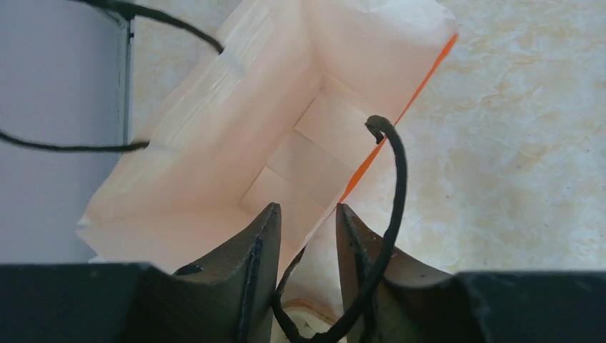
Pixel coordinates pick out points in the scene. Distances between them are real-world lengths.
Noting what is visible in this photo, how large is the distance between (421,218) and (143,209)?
1.095 feet

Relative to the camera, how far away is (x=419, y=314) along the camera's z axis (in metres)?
0.046

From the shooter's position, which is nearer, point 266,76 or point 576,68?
point 266,76

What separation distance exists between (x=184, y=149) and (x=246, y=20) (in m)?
0.103

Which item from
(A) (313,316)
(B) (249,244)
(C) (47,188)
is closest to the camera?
(B) (249,244)

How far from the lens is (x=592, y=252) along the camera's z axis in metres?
0.392

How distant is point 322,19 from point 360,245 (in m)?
0.199

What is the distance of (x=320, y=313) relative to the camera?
403 millimetres

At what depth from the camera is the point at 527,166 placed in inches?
15.93

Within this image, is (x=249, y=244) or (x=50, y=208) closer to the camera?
(x=249, y=244)

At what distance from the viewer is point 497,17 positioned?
1.370ft

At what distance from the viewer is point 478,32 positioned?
16.50 inches

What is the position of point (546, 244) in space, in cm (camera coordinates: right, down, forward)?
(31.0, 9.4, 39.8)

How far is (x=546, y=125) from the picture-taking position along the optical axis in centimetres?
40.5

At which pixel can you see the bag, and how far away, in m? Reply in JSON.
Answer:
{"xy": [214, 143], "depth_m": 0.265}

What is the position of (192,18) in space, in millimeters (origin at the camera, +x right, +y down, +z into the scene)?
(-174, -231, 462)

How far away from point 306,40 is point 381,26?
0.338 ft

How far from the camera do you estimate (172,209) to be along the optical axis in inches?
10.64
